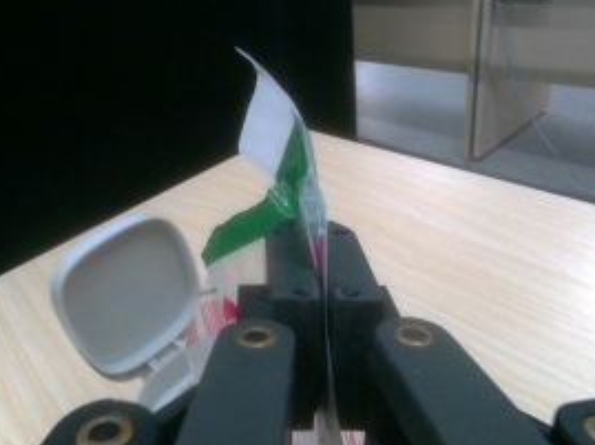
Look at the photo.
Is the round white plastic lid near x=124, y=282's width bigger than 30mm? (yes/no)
Yes.
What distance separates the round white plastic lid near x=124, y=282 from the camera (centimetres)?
Its depth is about 24.4cm.
